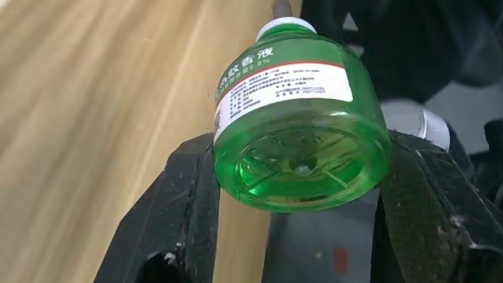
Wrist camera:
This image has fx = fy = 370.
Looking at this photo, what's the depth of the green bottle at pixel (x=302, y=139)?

81 millimeters from the camera.

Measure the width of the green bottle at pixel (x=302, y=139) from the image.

I'd put it at 38 millimeters.

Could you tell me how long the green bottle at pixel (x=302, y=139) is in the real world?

Probably 56 millimeters.

